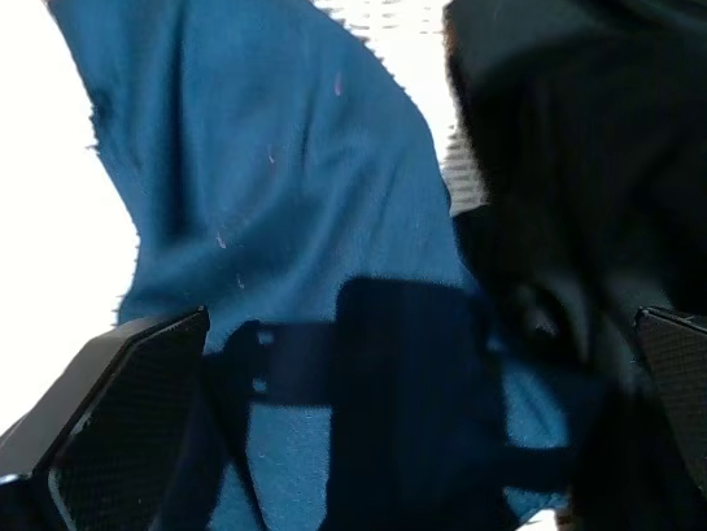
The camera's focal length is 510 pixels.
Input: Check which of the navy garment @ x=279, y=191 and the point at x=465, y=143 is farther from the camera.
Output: point at x=465, y=143
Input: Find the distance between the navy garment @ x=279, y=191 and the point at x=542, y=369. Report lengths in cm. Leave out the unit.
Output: 8.9
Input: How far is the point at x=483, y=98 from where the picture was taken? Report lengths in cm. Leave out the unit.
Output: 18.3
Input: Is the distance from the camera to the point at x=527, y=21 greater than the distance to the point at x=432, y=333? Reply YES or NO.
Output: YES.
